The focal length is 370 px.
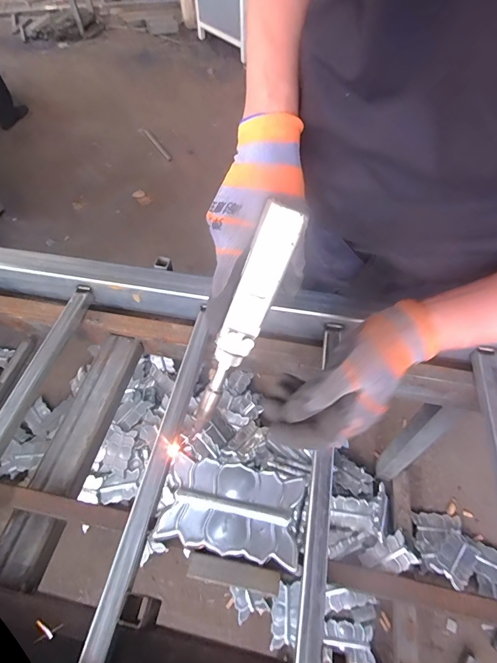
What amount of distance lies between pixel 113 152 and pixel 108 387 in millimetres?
2274

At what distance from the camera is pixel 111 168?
2179mm

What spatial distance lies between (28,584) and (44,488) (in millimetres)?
85

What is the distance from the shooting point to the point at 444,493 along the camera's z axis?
3.832 ft

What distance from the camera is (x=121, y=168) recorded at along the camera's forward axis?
7.227ft

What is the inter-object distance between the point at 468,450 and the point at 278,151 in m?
1.220

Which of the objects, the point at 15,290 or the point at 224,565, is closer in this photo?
the point at 224,565

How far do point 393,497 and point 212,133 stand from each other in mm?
2317

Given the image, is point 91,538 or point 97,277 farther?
point 91,538

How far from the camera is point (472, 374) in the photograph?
0.459m

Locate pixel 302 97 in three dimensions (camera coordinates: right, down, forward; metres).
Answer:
(0.047, -0.204, 0.312)

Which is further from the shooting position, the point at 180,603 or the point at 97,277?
the point at 180,603

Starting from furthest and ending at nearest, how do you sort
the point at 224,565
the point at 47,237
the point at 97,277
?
the point at 47,237 → the point at 97,277 → the point at 224,565

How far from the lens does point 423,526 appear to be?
1.114 metres

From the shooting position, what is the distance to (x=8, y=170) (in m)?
1.962

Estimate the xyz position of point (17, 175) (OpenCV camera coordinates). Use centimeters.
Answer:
(-124.0, -84.0, 192.9)

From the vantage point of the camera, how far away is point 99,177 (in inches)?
83.68

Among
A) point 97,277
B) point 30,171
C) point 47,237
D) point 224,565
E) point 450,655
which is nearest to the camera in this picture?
point 224,565

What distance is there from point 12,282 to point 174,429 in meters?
0.351

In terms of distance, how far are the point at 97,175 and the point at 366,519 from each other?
7.117 feet

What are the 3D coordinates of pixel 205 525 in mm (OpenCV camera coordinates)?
(-41, 180, 359)

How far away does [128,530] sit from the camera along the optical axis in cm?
35.6

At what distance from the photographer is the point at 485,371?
0.441m
